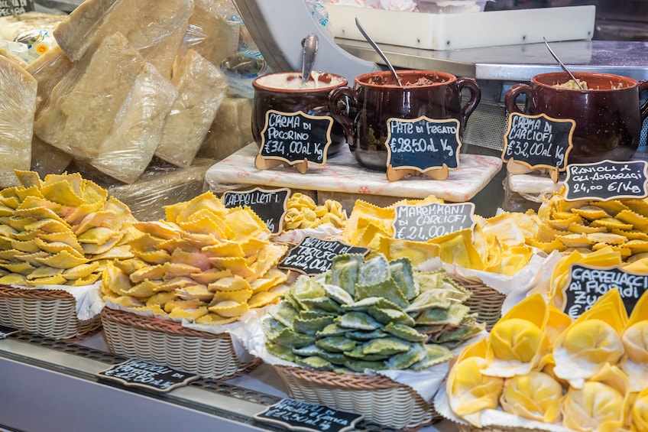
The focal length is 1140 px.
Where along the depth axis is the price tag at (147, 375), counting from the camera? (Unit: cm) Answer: Close to 148.0 cm.
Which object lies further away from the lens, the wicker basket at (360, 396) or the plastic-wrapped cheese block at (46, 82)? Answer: The farther one is the plastic-wrapped cheese block.
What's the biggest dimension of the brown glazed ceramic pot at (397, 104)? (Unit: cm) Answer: I'd say 23.1 cm.
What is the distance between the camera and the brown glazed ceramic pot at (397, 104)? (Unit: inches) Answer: I'd say 71.2 in.
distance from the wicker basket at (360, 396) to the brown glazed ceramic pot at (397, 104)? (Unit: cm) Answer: 60.2 cm or so.
